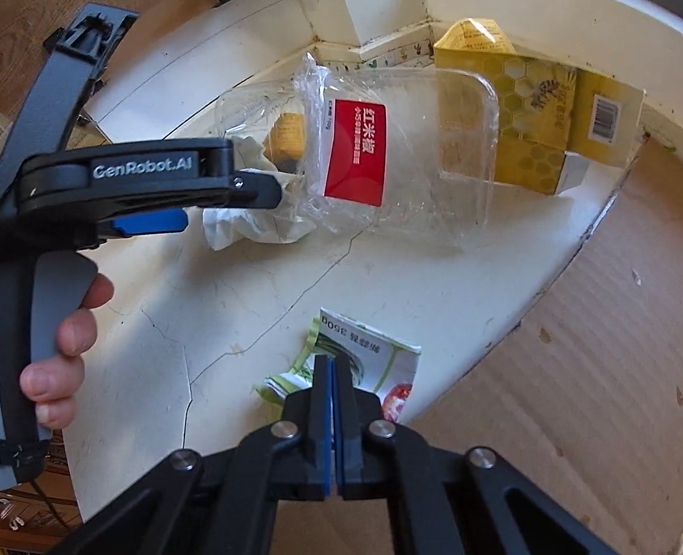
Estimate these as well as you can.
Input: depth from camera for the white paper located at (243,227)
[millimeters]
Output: 192 mm
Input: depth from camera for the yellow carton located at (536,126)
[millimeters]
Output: 137 mm
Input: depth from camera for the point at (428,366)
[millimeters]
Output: 144 mm
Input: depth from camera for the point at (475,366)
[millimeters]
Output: 131 mm
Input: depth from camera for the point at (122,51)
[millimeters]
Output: 184 mm
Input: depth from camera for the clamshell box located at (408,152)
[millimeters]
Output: 160 mm
